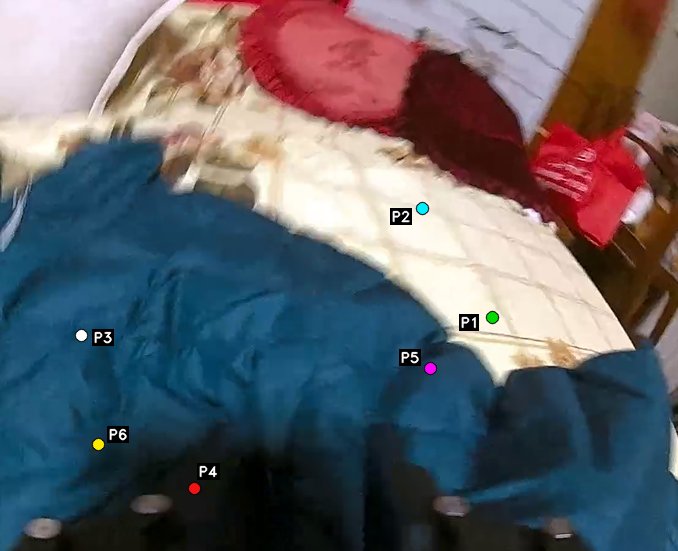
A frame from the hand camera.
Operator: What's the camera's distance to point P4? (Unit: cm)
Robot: 7.1
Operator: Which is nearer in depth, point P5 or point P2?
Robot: point P5
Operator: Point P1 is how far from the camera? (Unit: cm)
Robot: 31.8
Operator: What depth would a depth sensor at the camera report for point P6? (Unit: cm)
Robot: 9.8
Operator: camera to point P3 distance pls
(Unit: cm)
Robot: 12.0
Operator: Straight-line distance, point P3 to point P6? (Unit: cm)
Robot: 4.6
